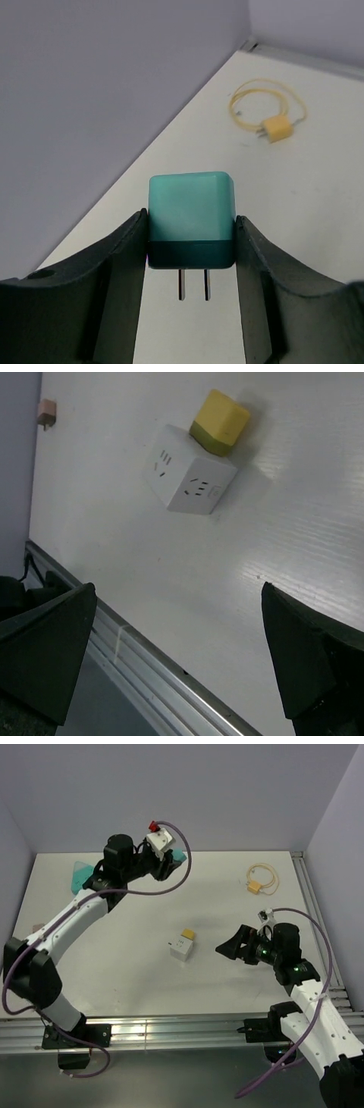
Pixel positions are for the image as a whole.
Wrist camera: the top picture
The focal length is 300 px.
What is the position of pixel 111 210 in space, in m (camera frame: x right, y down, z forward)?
(-0.126, 0.052, 0.559)

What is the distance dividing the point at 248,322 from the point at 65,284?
6.7cm

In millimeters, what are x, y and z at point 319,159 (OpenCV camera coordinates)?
(236, -39, 504)

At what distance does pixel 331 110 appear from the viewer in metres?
0.553

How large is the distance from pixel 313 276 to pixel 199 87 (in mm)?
645

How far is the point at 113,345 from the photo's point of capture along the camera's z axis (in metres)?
0.089

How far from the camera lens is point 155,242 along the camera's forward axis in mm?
141

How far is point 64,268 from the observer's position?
0.272 ft

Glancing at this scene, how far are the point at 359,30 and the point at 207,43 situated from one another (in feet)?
1.002

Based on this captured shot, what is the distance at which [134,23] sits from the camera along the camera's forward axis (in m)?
0.475

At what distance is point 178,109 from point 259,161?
22.0cm

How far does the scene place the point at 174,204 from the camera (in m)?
0.142

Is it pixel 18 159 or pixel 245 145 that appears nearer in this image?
pixel 18 159

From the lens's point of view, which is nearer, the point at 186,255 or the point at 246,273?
the point at 246,273

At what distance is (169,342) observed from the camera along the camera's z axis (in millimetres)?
413

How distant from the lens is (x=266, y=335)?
0.072 metres

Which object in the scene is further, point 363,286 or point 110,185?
point 110,185

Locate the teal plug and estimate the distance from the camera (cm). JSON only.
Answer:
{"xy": [192, 206], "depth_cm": 14.0}
